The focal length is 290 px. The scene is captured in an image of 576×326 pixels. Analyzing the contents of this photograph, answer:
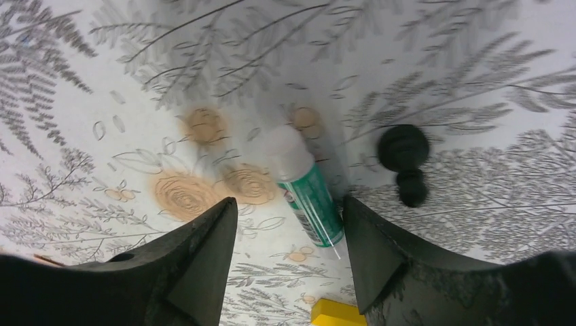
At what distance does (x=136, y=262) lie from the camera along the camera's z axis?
6.8 centimetres

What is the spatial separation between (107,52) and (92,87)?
2.1cm

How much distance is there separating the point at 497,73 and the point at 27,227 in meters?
0.300

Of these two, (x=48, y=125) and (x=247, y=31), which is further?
(x=48, y=125)

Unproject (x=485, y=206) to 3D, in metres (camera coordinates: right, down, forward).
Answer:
(0.093, 0.019, 0.140)

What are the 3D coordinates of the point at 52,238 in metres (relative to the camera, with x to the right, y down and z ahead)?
(-0.182, 0.055, 0.222)

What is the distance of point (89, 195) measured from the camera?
0.585 feet

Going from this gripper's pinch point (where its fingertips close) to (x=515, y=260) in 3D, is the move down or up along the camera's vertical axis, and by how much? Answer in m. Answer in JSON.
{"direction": "down", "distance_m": 0.035}

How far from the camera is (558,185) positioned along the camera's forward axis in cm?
12.6

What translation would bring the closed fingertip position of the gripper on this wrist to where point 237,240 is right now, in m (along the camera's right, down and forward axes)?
(-0.033, 0.029, 0.039)

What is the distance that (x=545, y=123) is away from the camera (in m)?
0.108

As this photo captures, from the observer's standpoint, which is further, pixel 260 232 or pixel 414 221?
pixel 260 232

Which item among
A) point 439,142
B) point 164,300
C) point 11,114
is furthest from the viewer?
point 11,114

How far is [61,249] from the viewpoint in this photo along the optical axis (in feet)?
0.765

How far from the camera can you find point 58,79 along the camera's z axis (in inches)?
4.87

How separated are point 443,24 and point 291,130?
64 millimetres

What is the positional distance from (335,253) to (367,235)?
0.088 metres

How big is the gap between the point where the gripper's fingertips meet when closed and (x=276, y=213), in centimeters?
1.9

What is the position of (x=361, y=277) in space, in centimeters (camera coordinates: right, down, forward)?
(2.6, 4.1, 10.9)

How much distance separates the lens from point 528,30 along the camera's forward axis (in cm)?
8.9

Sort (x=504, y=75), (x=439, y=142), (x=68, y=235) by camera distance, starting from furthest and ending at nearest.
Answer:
(x=68, y=235) → (x=439, y=142) → (x=504, y=75)

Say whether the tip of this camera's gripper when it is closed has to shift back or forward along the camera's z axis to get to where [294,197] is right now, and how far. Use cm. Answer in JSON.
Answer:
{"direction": "back", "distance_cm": 3.2}

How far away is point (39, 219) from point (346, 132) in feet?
0.736

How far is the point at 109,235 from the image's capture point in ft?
0.680

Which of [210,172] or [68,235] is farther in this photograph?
[68,235]

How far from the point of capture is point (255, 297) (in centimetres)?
24.3

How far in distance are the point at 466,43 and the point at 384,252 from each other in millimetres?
71
